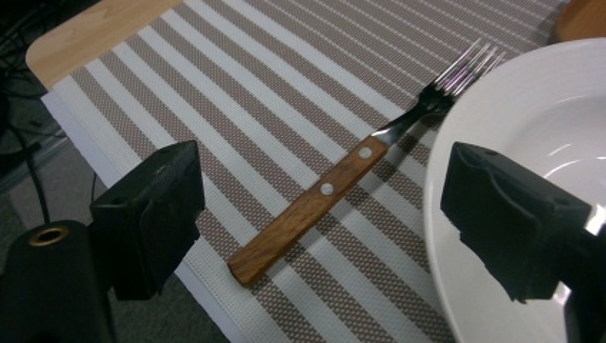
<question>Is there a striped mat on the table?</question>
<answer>Yes, a brown and white striped mat is lying on the table.</answer>
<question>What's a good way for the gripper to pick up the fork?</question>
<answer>Grip it across the wooden handle, keeping clear of the pointed tines.</answer>
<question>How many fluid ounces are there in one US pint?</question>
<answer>There are 16 US fluid ounces in one US pint.</answer>
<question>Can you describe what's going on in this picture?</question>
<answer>A robot gripper with dark fingers is positioned over a table covered by a brown and white striped mat. A fork with a wooden handle lies on the mat, next to a white dish on the right.</answer>
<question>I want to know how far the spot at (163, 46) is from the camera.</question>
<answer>~23.1 cm</answer>
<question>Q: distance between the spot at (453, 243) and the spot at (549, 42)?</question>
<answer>~17.2 cm</answer>
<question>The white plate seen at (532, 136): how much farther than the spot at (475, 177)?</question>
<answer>~7.0 cm</answer>
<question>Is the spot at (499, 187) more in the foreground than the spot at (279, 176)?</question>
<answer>yep</answer>
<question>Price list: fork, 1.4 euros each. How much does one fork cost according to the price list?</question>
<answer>1.4 euros</answer>
